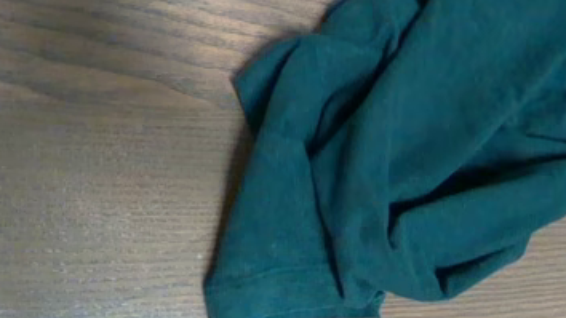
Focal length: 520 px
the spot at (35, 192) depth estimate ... 9.8 inches.
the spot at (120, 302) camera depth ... 10.0 inches.
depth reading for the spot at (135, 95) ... 11.1 inches.
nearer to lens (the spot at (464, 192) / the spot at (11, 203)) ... The spot at (11, 203).
